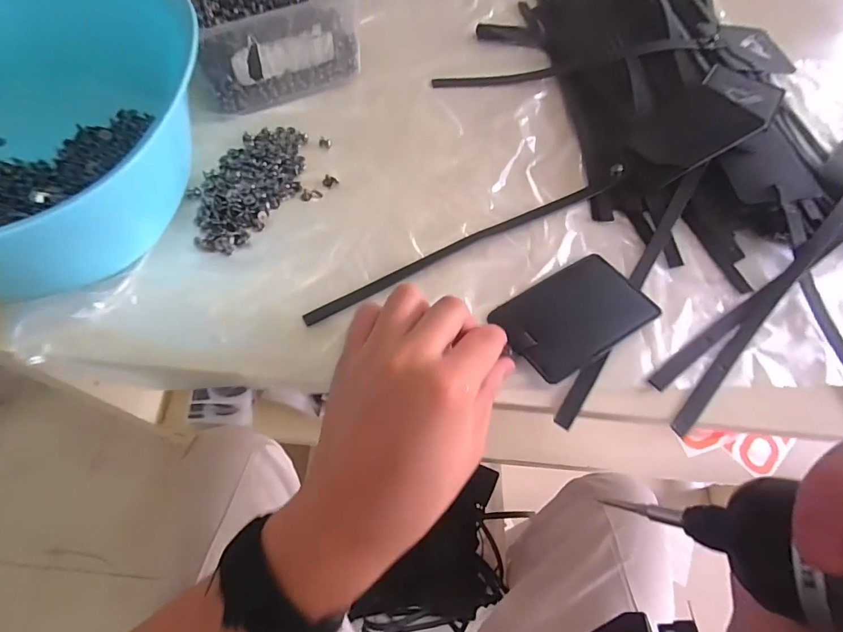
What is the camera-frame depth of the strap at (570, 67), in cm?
38.1
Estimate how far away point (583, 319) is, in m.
0.274
